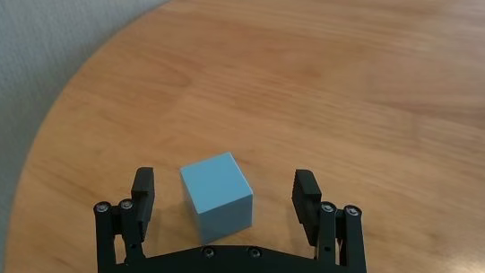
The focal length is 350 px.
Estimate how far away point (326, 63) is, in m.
0.305
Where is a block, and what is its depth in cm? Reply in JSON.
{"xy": [219, 191], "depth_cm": 17.5}
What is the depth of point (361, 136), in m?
0.237
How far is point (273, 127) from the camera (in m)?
0.249
